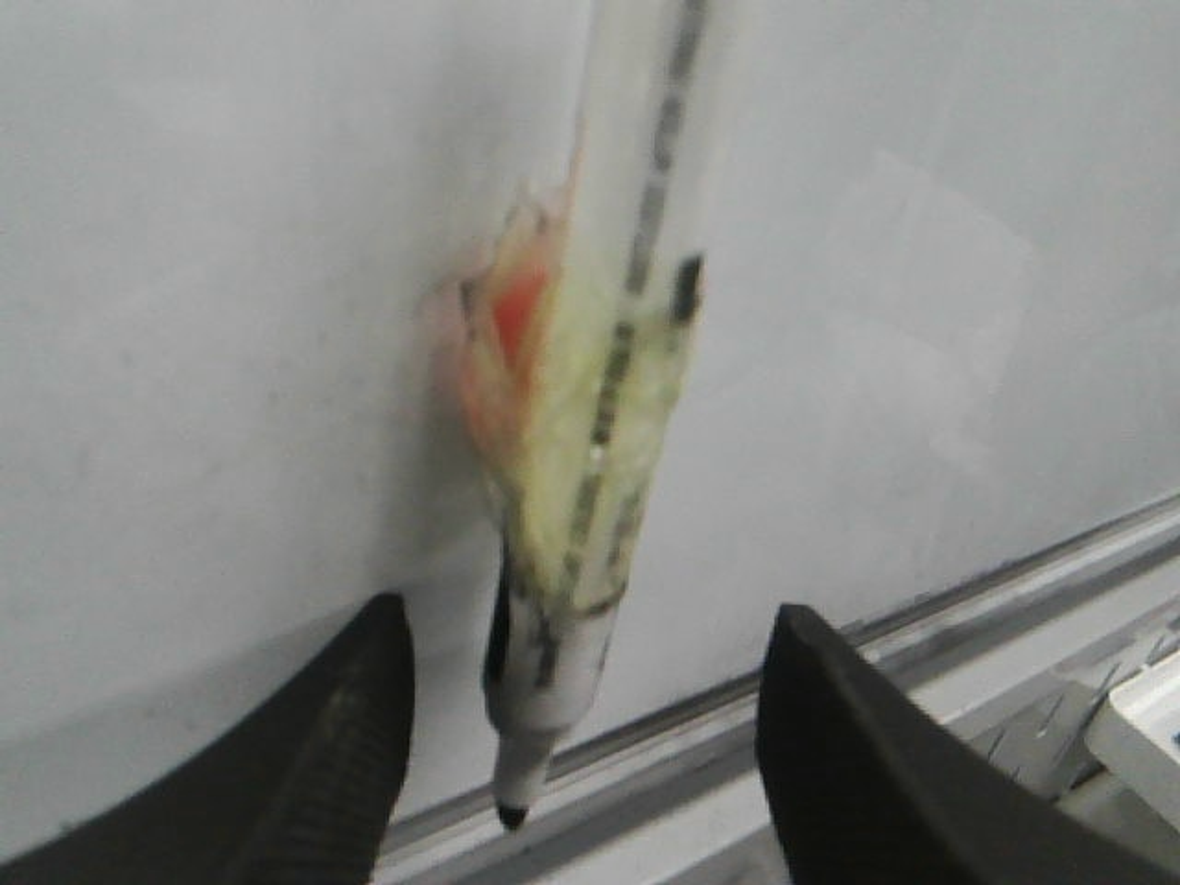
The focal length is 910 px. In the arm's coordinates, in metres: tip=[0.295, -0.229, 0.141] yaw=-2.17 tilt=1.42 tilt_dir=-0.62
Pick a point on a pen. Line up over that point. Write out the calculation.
Pen: pixel (618, 369)
Spot straight below the gripper: (588, 664)
Error right in the image ≈ -0.004 m
Error up in the image ≈ -0.006 m (measured in the arm's xy plane; from this camera angle, the point appears above the landing spot)
Image right, in the arm's axes = (cos(yaw), sin(yaw)) = (cos(-2.17), sin(-2.17)) = (-0.564, -0.826)
Image up, in the arm's axes = (-sin(yaw), cos(yaw)) = (0.826, -0.564)
Move = error right × image right + error up × image up = -0.004 × (-0.564, -0.826) + (-0.006) × (0.826, -0.564) = (-0.003, 0.007) m
Goal = tip + move = (0.295, -0.229) + (-0.003, 0.007) = (0.292, -0.222) m
Length of the move = √((-0.003)² + 0.007²) = 0.008 m
Lined up before moving (within 0.02 m)? 0.008 < 0.02, so yes
